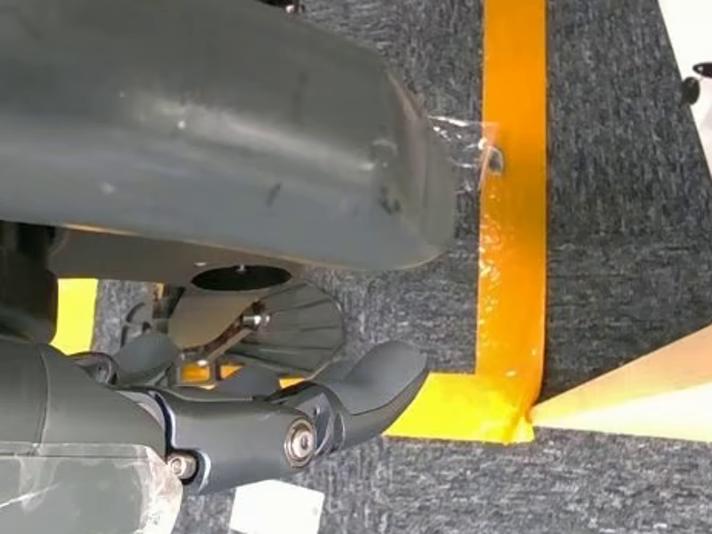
What is the distance between the camera and the spot at x=545, y=331? No need to be exact. Don't use digits.
=> Sixty-five centimetres.
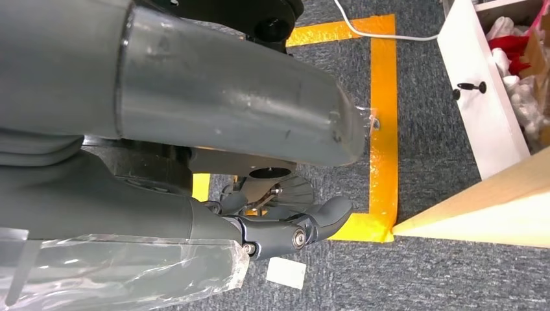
What is the distance between the camera and the spot at x=414, y=59? No need to be exact. Don't use digits.
=> Sixty-seven centimetres.
